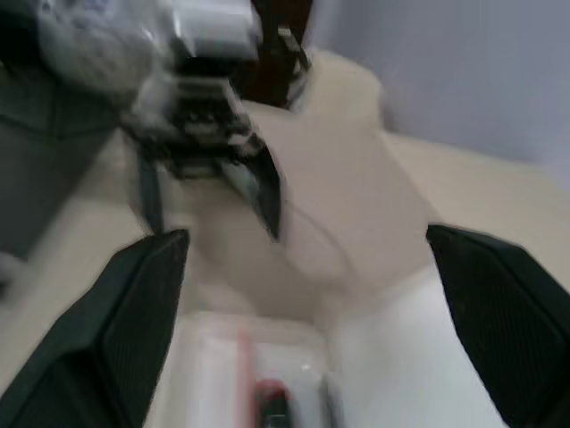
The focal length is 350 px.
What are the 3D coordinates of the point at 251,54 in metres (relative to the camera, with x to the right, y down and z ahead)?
(-0.016, -0.078, 0.169)

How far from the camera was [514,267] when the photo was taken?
6.8 cm

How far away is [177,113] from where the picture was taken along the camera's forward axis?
0.624ft

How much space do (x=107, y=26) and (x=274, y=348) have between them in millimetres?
224

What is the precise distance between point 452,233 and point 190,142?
0.159 m

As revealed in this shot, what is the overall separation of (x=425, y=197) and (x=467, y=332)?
1.438 feet

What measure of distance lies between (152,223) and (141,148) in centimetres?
4.7

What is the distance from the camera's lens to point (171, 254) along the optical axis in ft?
0.290

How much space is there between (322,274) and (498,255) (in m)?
0.226

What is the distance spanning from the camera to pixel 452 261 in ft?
0.291

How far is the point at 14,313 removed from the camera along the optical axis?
7.71 inches

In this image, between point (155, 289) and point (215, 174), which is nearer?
point (155, 289)

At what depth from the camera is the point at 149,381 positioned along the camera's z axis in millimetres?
73

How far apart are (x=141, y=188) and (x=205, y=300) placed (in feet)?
0.286

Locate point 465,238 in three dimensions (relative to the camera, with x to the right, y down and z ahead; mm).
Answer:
(43, 6, 83)

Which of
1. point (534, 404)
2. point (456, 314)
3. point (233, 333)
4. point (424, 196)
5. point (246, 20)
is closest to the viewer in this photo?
point (534, 404)

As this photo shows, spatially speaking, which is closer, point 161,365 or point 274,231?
point 161,365

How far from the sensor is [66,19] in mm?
209

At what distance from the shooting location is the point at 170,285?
8.7 centimetres

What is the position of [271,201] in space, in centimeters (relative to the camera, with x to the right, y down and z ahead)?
(-0.9, -0.8, 21.5)

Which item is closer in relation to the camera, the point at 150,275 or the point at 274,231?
the point at 150,275

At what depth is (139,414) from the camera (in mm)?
67

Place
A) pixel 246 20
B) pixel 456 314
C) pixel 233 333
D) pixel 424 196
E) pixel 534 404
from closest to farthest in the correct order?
pixel 534 404, pixel 456 314, pixel 246 20, pixel 233 333, pixel 424 196
